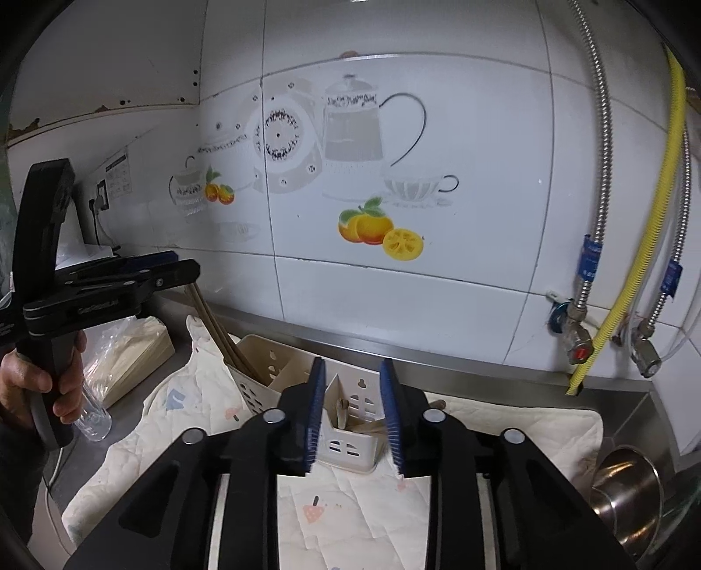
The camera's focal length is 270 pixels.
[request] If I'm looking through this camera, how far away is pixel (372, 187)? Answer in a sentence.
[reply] Seen from the camera, pixel (372, 187) lies at a depth of 27.3cm.
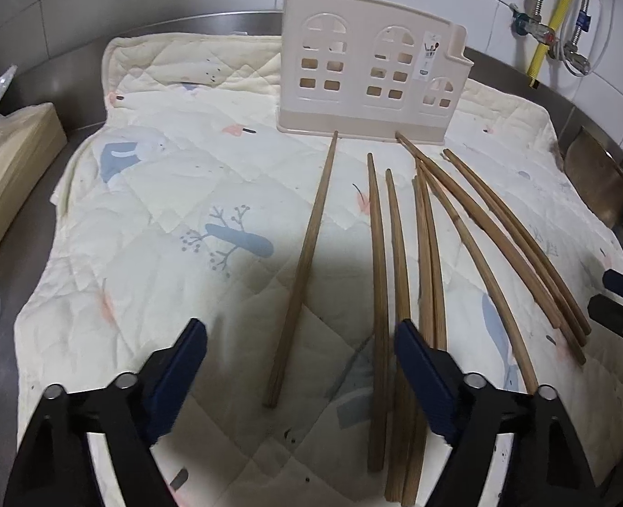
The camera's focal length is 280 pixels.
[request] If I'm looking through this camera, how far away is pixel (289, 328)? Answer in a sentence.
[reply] Seen from the camera, pixel (289, 328) lies at a depth of 14.3cm.
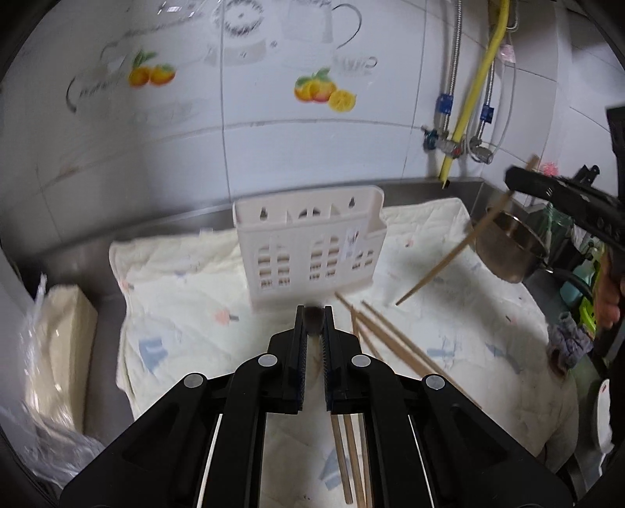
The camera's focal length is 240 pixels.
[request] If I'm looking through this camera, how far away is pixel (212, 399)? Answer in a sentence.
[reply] Seen from the camera, pixel (212, 399) lies at a depth of 6.4cm.
